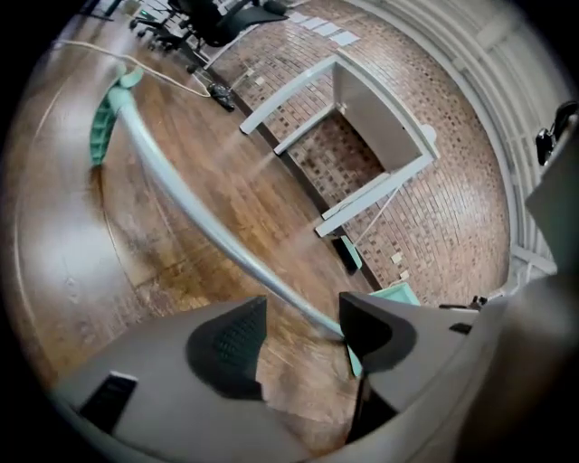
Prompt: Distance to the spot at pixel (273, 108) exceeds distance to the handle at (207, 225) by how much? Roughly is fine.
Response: 45 cm

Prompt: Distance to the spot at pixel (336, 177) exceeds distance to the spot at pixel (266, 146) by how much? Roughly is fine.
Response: 17 cm

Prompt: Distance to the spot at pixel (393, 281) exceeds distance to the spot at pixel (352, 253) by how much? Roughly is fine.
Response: 41 cm

